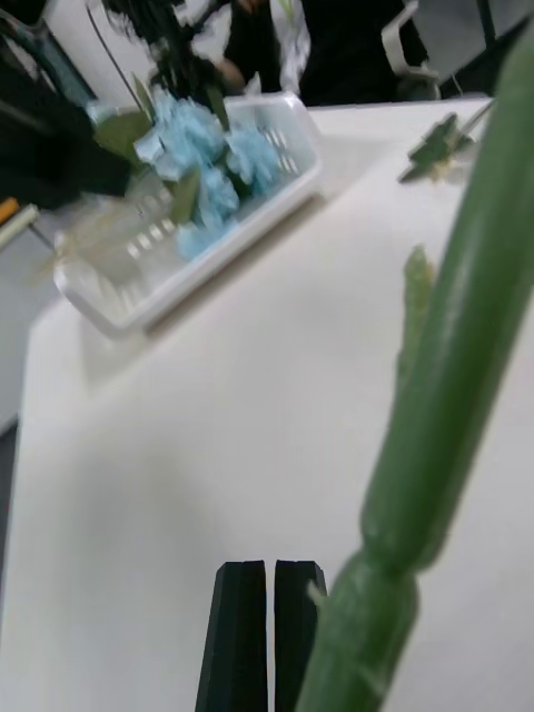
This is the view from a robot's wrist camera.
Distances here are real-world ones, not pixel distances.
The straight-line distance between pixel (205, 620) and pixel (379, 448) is 15.1 centimeters.
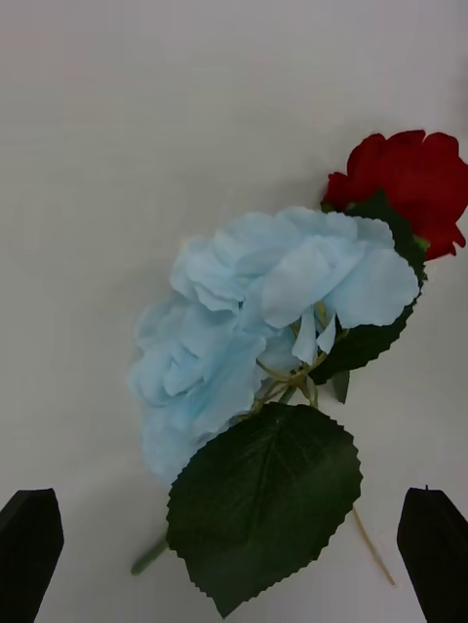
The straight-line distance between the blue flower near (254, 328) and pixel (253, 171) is 12.1 centimeters.
